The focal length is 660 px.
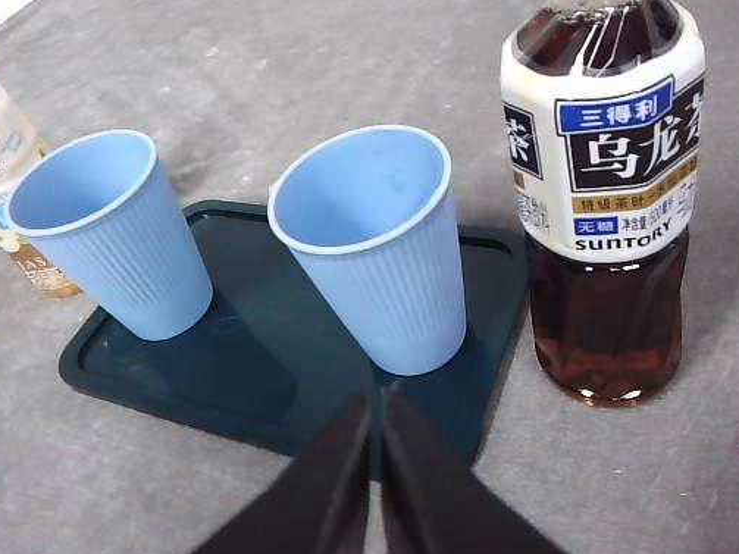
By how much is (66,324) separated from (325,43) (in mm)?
335

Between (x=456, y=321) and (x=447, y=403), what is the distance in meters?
0.040

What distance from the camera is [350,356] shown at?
1.166 ft

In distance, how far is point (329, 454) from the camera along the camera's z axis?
9.6cm

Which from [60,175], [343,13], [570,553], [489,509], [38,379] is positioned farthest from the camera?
[343,13]

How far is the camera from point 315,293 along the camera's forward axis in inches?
15.45

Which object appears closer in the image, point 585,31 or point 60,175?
point 585,31

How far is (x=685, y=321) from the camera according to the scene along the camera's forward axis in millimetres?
325

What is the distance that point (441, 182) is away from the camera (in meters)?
0.267

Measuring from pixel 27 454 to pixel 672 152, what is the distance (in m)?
0.356

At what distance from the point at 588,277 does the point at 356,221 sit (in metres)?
0.124

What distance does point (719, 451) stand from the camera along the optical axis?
0.281 metres

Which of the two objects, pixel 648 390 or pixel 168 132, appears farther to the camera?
pixel 168 132

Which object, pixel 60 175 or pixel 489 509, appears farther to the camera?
pixel 60 175

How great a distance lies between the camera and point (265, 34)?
64.3cm

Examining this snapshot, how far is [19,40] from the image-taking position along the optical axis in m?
0.799

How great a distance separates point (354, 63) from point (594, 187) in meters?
0.391

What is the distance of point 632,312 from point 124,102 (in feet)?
1.721

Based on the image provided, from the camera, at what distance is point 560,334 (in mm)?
285

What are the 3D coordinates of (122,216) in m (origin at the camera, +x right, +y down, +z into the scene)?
(-0.120, -0.029, 0.323)

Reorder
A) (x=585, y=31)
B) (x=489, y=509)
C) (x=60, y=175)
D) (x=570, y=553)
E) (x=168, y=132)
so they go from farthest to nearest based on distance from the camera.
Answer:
(x=168, y=132) > (x=60, y=175) > (x=570, y=553) > (x=585, y=31) > (x=489, y=509)

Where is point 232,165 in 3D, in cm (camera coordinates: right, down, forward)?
(-10.5, -8.6, 50.8)

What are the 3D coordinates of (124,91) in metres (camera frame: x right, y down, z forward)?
(-0.237, -0.179, 0.636)
